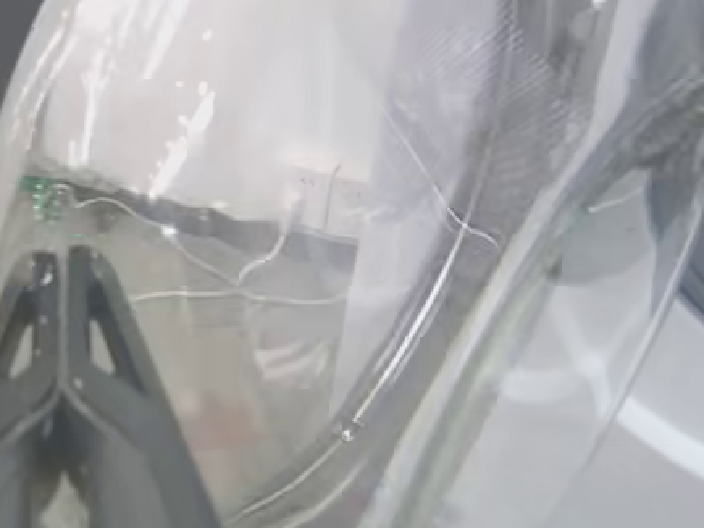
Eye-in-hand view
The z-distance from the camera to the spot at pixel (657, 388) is 59 centimeters.
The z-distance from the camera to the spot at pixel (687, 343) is 57 centimeters.
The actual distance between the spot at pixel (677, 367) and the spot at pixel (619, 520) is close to 12 centimeters.
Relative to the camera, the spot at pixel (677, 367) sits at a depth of 58 centimeters.
